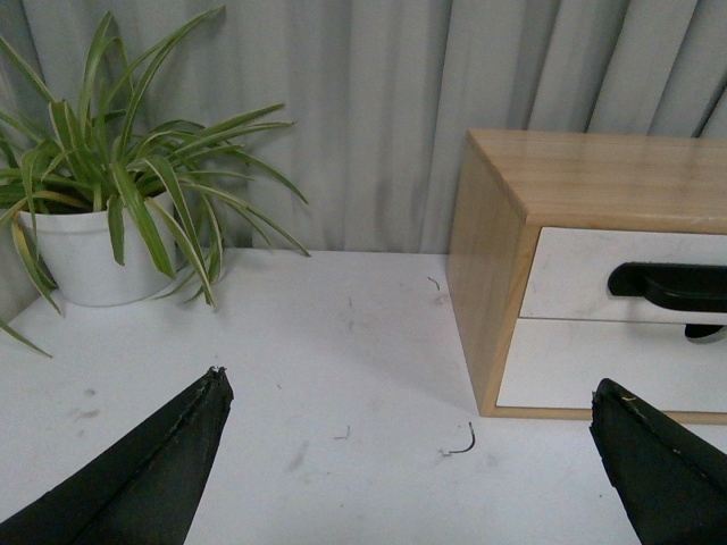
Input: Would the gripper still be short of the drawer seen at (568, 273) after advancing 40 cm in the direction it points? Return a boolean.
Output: False
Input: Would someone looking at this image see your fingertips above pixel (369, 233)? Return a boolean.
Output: False
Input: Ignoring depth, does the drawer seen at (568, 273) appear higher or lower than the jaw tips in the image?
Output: Higher
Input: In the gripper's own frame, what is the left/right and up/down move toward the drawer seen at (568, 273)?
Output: 14.6 cm to the right, 9.7 cm down
